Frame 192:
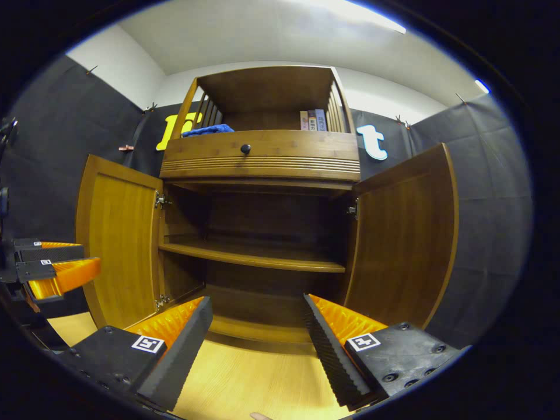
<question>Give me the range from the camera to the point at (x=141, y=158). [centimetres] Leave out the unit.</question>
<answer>86.3</answer>
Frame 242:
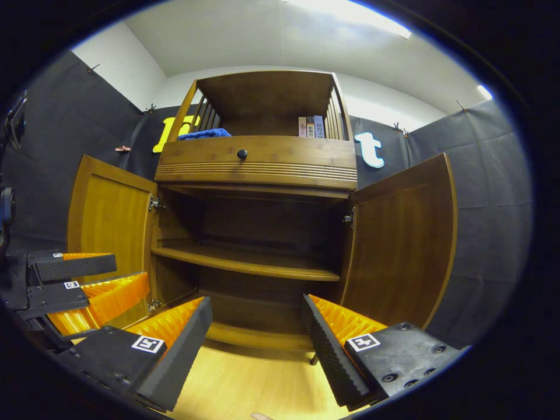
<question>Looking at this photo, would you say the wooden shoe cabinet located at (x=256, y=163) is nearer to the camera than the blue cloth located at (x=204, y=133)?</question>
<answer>Yes</answer>
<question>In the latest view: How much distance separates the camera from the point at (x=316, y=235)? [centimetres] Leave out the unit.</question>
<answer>79.8</answer>
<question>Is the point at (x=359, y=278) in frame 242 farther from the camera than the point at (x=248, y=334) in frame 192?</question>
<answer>No</answer>
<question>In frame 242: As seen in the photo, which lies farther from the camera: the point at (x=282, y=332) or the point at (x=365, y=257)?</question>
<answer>point at (x=282, y=332)</answer>
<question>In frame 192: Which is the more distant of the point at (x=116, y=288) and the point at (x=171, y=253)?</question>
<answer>point at (x=171, y=253)</answer>
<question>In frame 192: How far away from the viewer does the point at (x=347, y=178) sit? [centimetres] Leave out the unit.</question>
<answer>42.3</answer>
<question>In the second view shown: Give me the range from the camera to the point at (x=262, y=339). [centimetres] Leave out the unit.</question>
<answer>43.9</answer>
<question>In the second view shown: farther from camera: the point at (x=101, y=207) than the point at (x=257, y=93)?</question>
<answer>No</answer>
